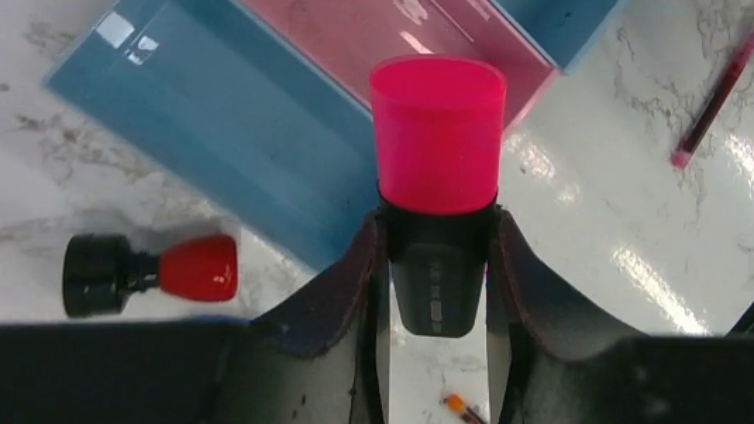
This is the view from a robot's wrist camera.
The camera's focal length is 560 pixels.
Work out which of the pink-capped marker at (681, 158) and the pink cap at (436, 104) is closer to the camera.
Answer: The pink cap, by the look of it.
